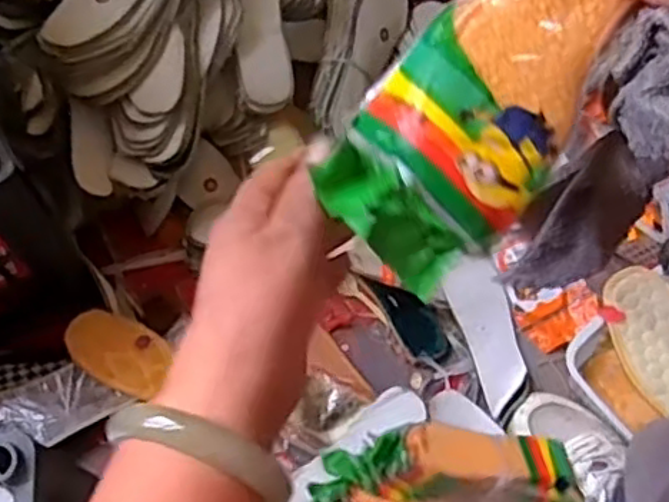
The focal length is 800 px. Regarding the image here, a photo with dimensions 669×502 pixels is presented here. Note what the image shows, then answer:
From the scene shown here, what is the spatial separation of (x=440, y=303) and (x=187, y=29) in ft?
1.282

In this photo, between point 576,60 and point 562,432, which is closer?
point 576,60

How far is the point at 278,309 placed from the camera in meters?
0.307

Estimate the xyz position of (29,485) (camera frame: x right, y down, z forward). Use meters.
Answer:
(-0.200, 0.154, 0.526)

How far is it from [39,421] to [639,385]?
57.6cm

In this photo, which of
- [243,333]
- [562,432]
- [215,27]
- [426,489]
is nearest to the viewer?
[243,333]

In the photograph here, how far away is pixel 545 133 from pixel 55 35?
1.933 ft

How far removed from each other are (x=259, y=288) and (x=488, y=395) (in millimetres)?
561

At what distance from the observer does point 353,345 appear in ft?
2.940

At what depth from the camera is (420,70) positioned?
31.6 centimetres

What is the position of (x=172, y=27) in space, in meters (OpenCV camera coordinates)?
(-0.161, -0.221, 0.815)

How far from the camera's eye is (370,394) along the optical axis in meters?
0.815

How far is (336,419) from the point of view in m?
0.793

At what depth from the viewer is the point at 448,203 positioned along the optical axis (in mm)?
306

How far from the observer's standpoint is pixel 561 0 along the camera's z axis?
326mm

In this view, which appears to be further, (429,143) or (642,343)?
(642,343)

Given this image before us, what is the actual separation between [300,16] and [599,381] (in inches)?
20.61

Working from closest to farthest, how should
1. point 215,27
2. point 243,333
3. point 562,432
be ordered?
point 243,333
point 562,432
point 215,27

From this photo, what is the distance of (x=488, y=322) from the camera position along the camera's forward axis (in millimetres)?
854

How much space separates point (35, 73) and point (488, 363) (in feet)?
1.734

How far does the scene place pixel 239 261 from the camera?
1.041 feet

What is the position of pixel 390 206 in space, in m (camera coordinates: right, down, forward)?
(0.021, -0.016, 0.301)
